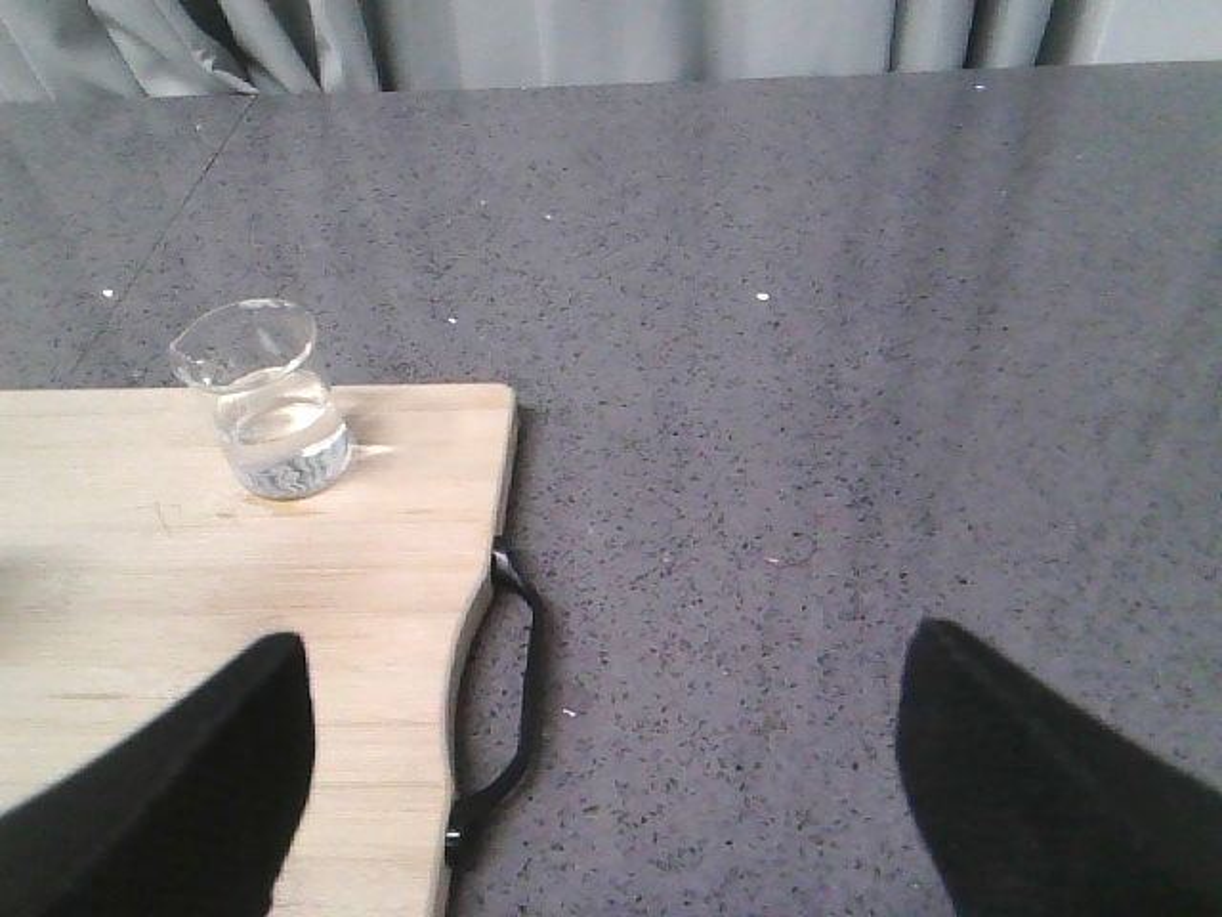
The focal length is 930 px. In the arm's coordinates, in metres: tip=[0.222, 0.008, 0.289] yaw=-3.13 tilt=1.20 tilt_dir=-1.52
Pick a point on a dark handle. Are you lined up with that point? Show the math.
Dark handle: at (468, 812)
Where the gripper would land if lowered vertically: below the image
Error right in the image ≈ -0.057 m
Error up in the image ≈ 0.063 m
Image right, in the arm's axes = (cos(yaw), sin(yaw)) = (cos(-3.13), sin(-3.13)) = (-1.000, -0.012)
Image up, in the arm's axes = (-sin(yaw), cos(yaw)) = (0.012, -1.000)
Move = error right × image right + error up × image up = -0.057 × (-1.000, -0.012) + 0.063 × (0.012, -1.000) = (0.058, -0.062) m
New position = tip + move = (0.222, 0.008) + (0.058, -0.062) = (0.280, -0.054) m
Distance to move = √(0.058² + (-0.062)²) = 0.085 m
Lined up (within 0.02 m)? 0.085 ≥ 0.02, so no
